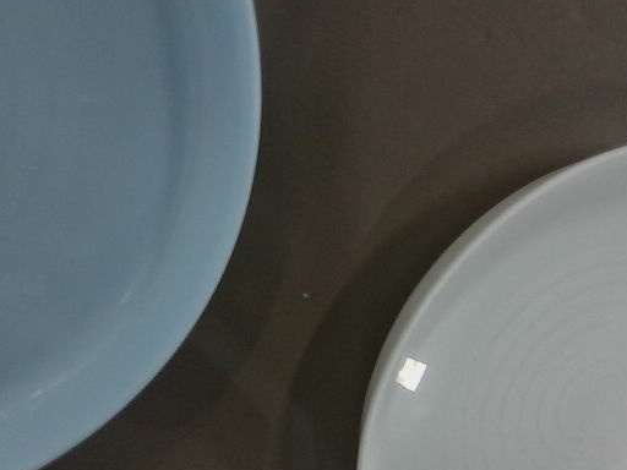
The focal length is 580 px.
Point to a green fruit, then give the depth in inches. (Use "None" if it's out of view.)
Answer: None
Is there a ringed plate in view?
Answer: yes
From the camera, how far is the spot at x=83, y=348? [inches] No need to be exact.
Answer: 5 inches
Report the depth value at the spot at x=131, y=329. [inches] No need to be exact.
Answer: 5 inches
Locate a grey-blue plate and estimate the distance from the camera (inches). (Use "None" if it's out of view.)
Answer: x=63, y=195, 5 inches
